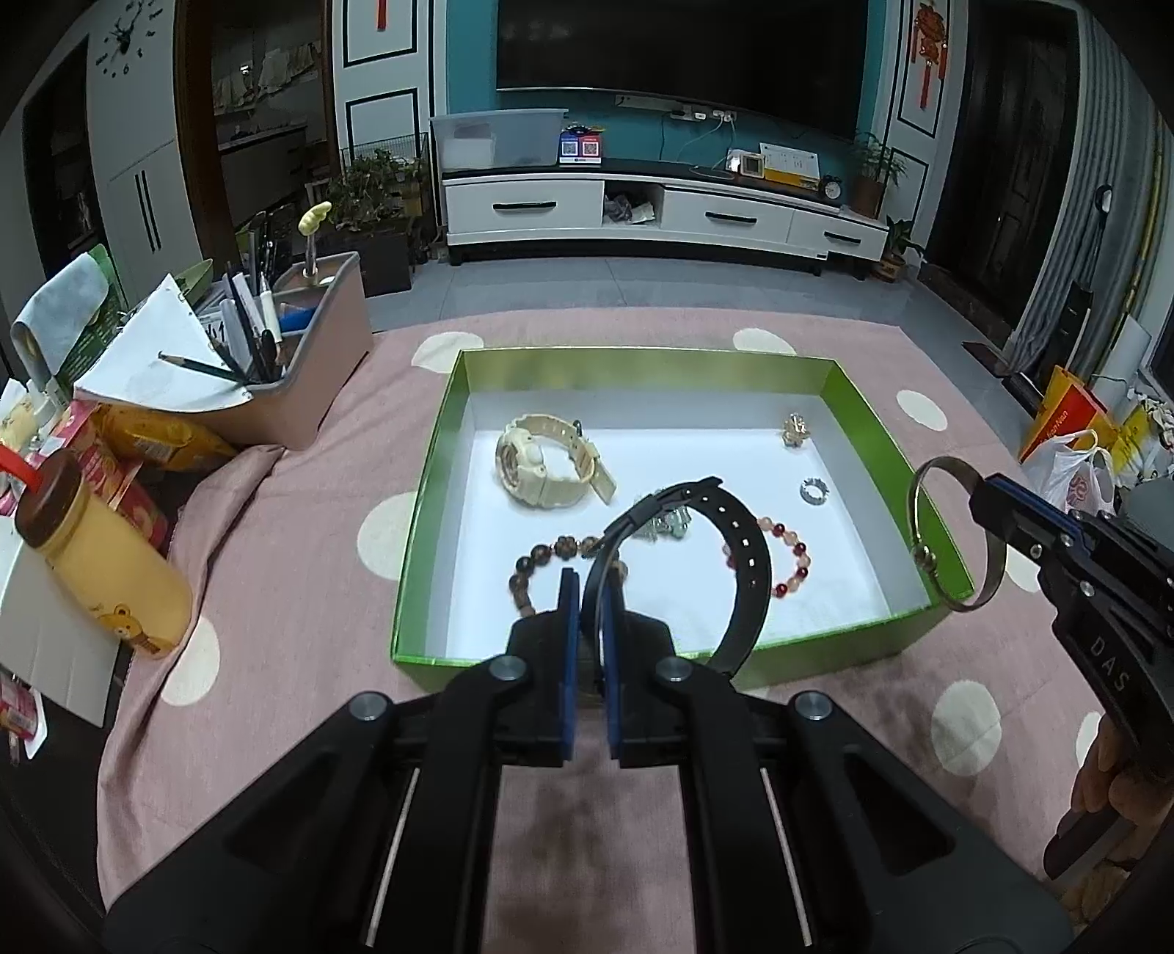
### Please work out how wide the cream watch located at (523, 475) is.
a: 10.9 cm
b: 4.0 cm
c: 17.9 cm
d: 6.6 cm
d

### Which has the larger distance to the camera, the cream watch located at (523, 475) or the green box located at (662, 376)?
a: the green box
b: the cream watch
a

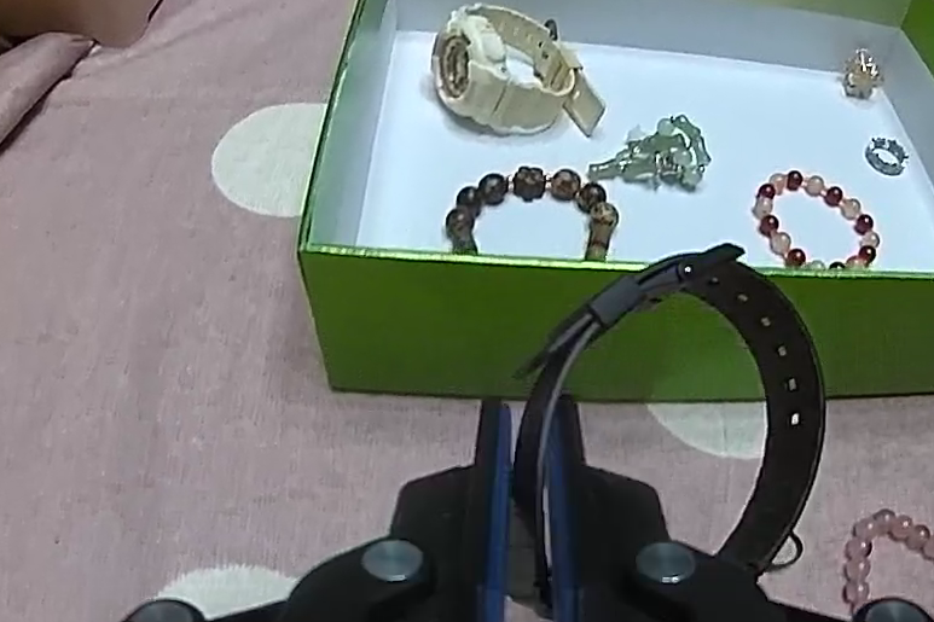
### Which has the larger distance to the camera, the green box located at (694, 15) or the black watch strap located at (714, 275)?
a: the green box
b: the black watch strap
a

